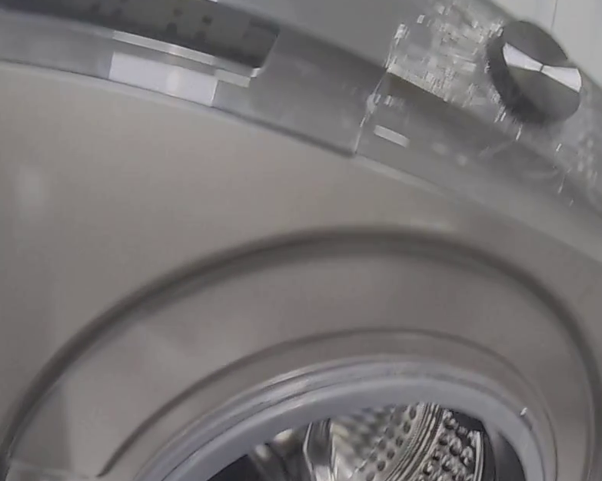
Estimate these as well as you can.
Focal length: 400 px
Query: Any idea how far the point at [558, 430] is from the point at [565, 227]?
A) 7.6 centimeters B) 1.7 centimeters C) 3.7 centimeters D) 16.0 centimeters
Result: D
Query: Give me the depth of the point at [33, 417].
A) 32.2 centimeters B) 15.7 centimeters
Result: B
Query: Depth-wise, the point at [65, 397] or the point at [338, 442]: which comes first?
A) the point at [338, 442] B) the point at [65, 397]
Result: B
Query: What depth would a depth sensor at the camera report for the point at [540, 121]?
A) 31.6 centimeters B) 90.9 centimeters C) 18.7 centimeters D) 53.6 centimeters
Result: C
